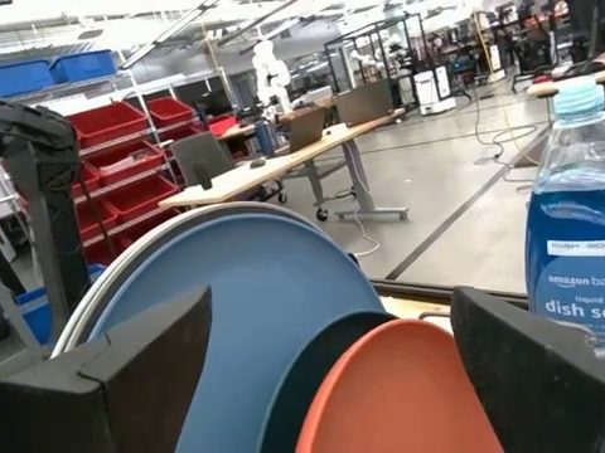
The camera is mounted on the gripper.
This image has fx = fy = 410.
How far sideways must you move the gripper to be aligned with the blue plate at (288,283)? Report lengths in centimetres.
left 1.6 cm
Estimate how much forward motion is left before the fingertips come level with the blue plate at (288,283). Report lengths in centimetres.
19.6 cm
